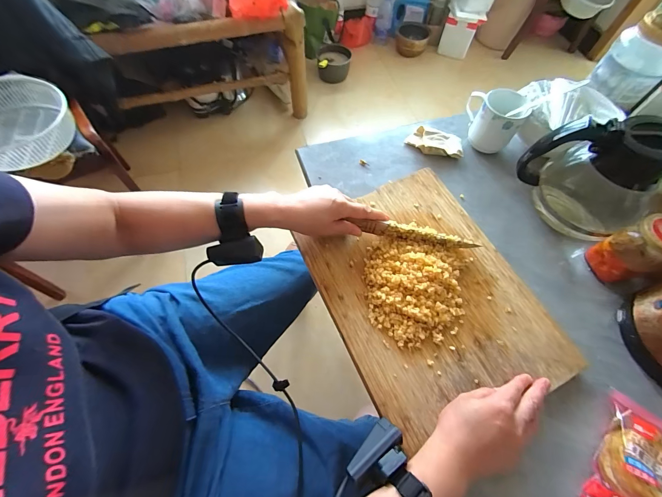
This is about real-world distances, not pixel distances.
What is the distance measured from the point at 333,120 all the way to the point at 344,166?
1.091 metres

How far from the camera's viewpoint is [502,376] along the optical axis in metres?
0.383

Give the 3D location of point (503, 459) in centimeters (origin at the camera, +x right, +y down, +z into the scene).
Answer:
(18.8, 22.9, 32.4)

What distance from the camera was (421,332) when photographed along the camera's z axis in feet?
1.315

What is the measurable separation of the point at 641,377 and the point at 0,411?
2.236 ft

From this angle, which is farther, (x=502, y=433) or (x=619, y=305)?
(x=619, y=305)

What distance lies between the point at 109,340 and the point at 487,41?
225.6 cm

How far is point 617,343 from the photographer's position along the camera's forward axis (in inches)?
16.86

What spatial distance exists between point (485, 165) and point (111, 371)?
0.682m

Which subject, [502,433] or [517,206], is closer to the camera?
[502,433]

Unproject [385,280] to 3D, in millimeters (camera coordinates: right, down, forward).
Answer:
(76, 46, 421)

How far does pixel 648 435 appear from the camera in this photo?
338 millimetres

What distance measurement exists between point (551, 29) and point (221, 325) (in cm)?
247.2

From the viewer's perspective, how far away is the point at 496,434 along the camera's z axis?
309 mm

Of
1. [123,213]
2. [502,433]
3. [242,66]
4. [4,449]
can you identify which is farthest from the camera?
[242,66]

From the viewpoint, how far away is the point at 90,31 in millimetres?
957

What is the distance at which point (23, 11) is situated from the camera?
0.741 meters

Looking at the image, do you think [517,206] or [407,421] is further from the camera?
[517,206]

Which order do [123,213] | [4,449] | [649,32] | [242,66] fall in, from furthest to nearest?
[242,66] > [649,32] > [123,213] > [4,449]

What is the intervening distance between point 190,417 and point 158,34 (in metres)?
1.187

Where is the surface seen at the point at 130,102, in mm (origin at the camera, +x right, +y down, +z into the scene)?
(-769, -557, 1141)

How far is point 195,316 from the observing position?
473 mm

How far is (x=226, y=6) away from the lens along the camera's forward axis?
105.5 centimetres
